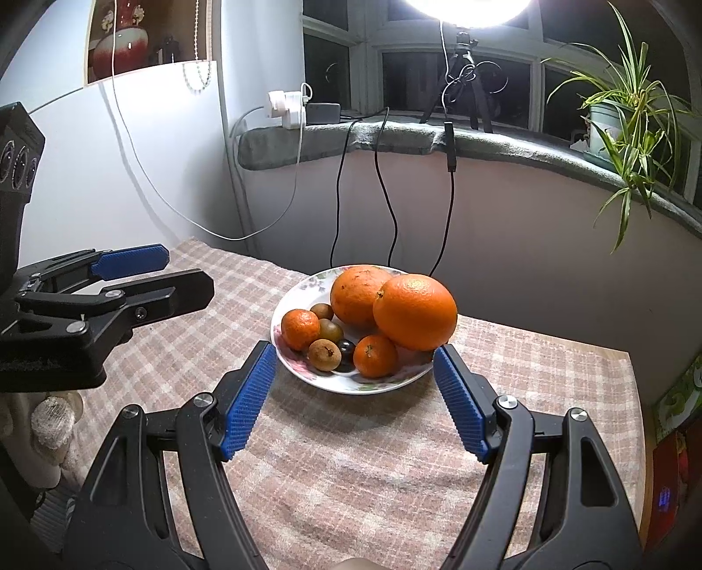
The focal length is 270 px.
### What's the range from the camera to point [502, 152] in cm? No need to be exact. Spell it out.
Twenty-nine centimetres.

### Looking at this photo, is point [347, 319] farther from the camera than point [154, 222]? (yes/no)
No.

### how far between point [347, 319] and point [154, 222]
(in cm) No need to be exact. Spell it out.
Forty-four centimetres.

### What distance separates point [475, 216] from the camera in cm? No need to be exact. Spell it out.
Thirty-six centimetres.

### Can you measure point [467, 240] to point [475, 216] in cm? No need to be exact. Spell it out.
Four centimetres.

